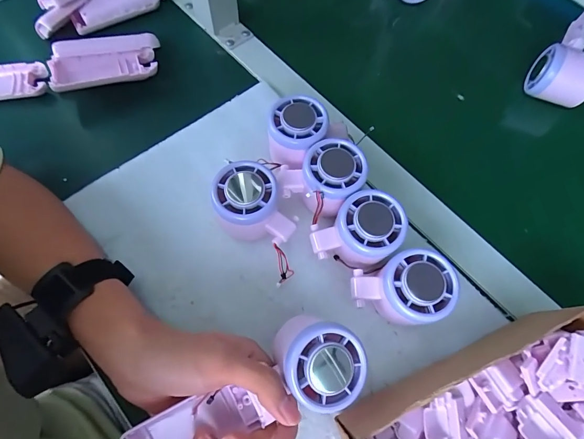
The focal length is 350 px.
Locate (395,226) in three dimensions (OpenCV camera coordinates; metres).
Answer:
(0.082, 0.005, 0.273)

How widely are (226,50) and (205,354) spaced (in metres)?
0.360

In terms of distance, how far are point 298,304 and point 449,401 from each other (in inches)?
5.20

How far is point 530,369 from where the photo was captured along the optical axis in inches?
9.25

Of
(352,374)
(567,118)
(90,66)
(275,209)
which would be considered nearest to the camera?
(352,374)

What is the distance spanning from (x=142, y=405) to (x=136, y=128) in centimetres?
29.5

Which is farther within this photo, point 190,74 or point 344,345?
point 190,74

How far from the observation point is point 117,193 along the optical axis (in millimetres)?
339

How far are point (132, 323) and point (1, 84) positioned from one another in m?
0.366

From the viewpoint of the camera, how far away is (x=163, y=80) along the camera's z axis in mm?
392

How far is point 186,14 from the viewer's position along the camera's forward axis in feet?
1.484

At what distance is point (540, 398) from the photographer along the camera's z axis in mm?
242

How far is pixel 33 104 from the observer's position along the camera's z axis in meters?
0.391

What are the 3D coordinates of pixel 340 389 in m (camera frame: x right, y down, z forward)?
(0.032, 0.111, 0.225)

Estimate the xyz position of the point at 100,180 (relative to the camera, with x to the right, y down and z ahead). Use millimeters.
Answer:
(-189, -38, 340)

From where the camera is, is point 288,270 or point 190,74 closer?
point 288,270

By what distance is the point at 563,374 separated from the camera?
9.19 inches

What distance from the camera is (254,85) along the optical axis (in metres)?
0.387

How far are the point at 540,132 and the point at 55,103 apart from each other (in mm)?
589

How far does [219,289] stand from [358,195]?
14.6 centimetres

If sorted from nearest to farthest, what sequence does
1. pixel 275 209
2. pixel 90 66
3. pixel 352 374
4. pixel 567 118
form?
1. pixel 352 374
2. pixel 275 209
3. pixel 90 66
4. pixel 567 118

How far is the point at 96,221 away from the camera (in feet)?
1.055

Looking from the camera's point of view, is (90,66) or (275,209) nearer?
(275,209)
